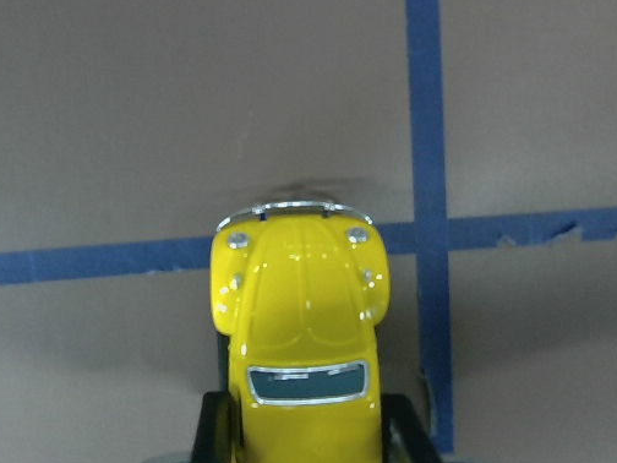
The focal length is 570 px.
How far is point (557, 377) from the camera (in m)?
0.19
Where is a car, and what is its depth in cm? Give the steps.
Location: (301, 344)
Edge pixels: (228, 358), (378, 358)
Size in the image = 378 - 228 = 150 px
Real size ≈ 3.7 cm
Distance from the camera = focal length · real size / size in the image = 570 · 3.7 / 150 = 14.1 cm
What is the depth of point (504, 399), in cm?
18.8
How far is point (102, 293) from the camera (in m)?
0.18
